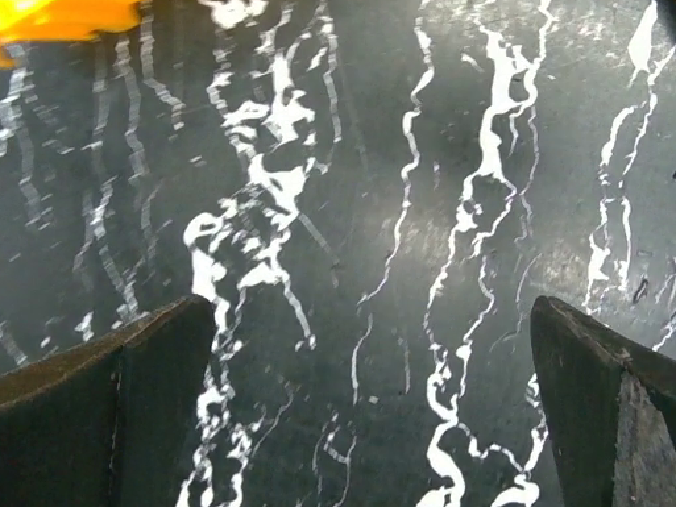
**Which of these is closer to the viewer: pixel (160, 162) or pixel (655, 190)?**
Pixel (655, 190)

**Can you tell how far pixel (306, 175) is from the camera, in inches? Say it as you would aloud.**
Eleven inches

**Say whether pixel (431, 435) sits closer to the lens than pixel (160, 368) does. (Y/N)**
N

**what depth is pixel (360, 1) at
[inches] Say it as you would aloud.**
Ten inches

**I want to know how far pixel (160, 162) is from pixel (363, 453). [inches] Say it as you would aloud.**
Eight inches

